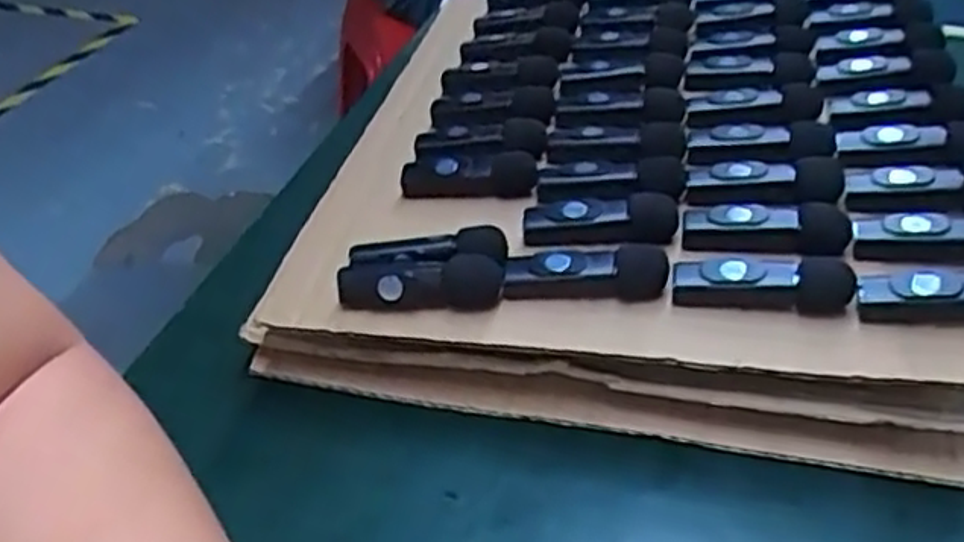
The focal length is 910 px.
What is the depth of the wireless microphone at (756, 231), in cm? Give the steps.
Edge pixels: (682, 224), (852, 229)
True span across the line of sight: about 6.8 cm
Span in pixels = sqrt((852 - 682)^2 + (229 - 224)^2) = 170 px
Distance from the camera = focal length * true span / span in pixels = 910 * 6.8 / 170 = 36.4 cm
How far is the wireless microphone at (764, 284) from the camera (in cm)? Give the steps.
Edge pixels: (672, 283), (857, 287)
True span across the line of sight: about 6.9 cm
Span in pixels = sqrt((857 - 672)^2 + (287 - 283)^2) = 185 px
Distance from the camera = focal length * true span / span in pixels = 910 * 6.9 / 185 = 33.9 cm
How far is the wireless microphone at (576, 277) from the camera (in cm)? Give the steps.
Edge pixels: (504, 273), (669, 273)
True span across the line of sight: about 6.5 cm
Span in pixels = 669 - 504 = 165 px
Distance from the camera = focal length * true span / span in pixels = 910 * 6.5 / 165 = 35.8 cm
